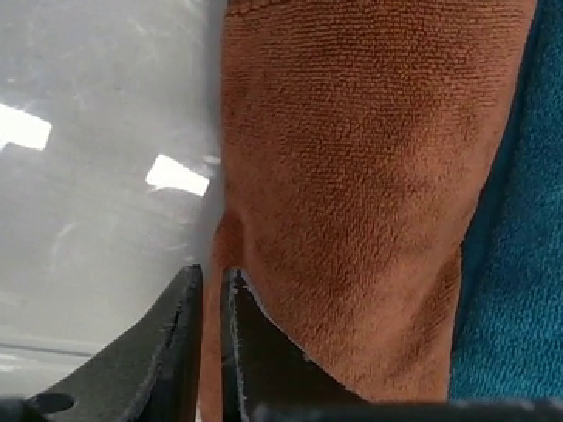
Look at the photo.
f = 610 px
Can you tell how far the spot at <504, 248> is from the camera? Roughly is fine.
Answer:
19 centimetres
What depth does the camera see the spot at <277, 64> at? Roughly is fine.
Answer:
15 centimetres
Say whether the spot at <341, 153> sits closer to the lens than the spot at <118, 119> does.
Answer:
yes
Estimate depth: the spot at <122, 235>. Roughly is fine.
Answer:
21 centimetres
Tell me how far into the scene the spot at <195, 82> sits, measured from the camera. Roughly is fine.
Answer:
19 centimetres
At what distance from the camera does the spot at <529, 40> appear? Roughly is fine.
Answer:
18 centimetres
Roughly how far is the spot at <504, 248> from the spot at <122, 235> in the actual scene? Roughly is fine.
Answer:
13 centimetres
Calculate the distance from the spot at <529, 40> to the spot at <277, 64>. Roughly is fine.
Answer:
8 centimetres
